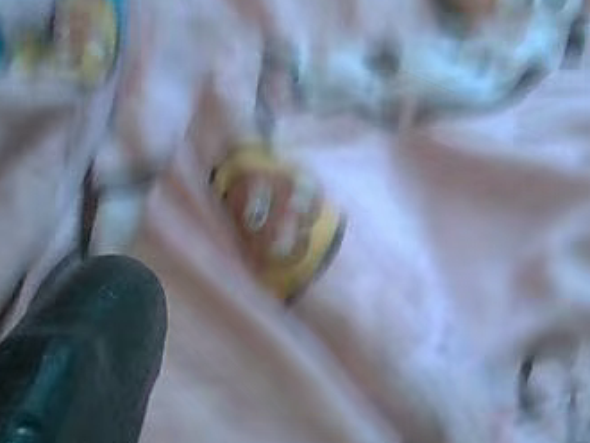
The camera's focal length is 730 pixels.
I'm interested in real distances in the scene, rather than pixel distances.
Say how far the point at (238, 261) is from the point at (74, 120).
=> 11.6 centimeters.
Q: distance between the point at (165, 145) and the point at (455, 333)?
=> 16.4 centimeters.
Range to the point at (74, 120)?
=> 34.9 centimeters.
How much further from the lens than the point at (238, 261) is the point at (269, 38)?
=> 13.3 centimeters.
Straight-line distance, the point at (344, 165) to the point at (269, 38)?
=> 11.2 centimeters.
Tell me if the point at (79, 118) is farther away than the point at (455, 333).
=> Yep.
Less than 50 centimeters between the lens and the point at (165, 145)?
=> Yep.
